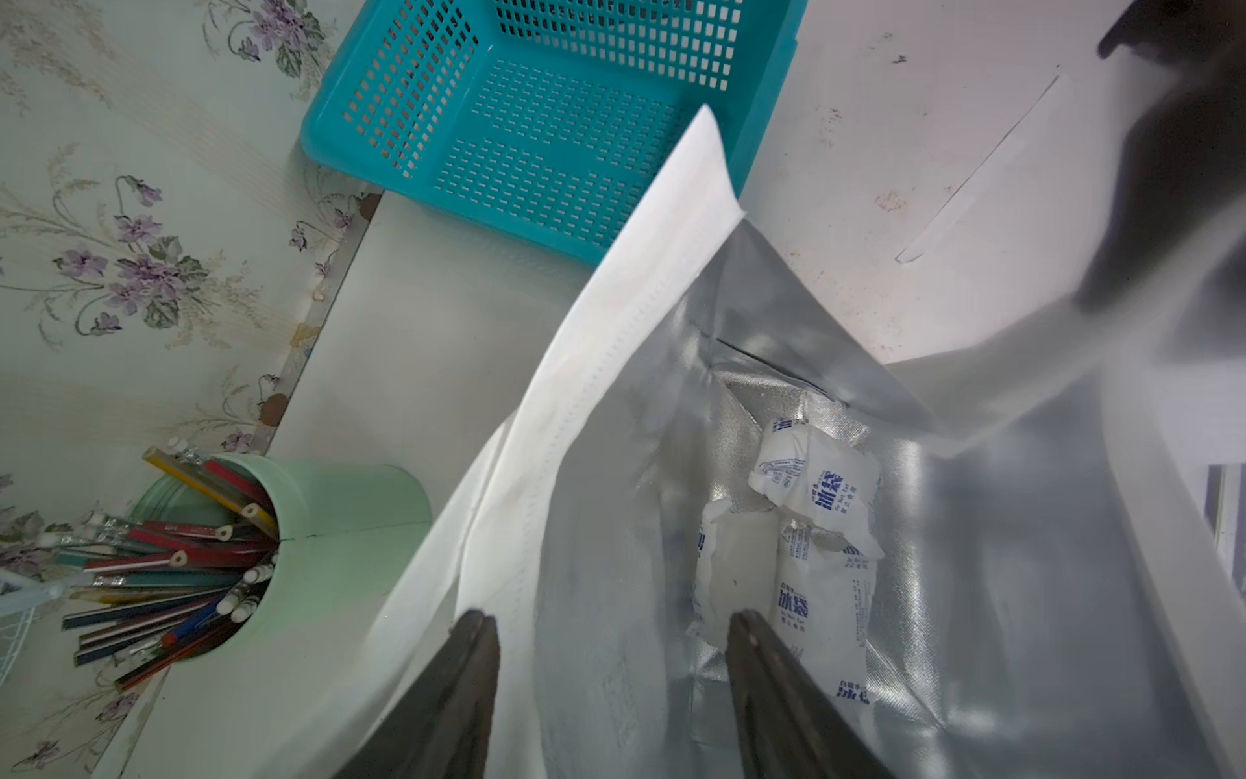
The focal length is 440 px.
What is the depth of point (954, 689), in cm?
29.9
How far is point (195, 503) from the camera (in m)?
0.268
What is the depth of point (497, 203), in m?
0.440
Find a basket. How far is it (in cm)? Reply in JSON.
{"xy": [516, 111], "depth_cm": 45.9}
